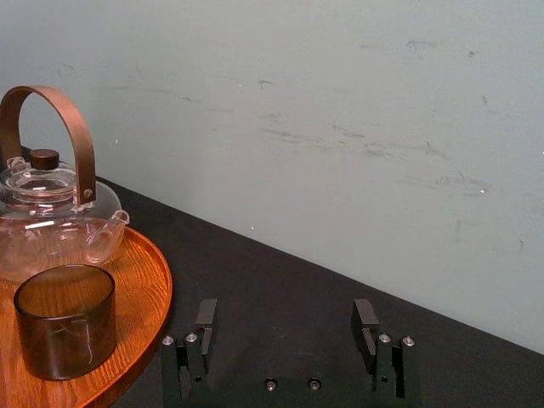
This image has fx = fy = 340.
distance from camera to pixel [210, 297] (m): 0.37
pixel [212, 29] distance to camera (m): 0.44
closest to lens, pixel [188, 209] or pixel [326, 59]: pixel [326, 59]
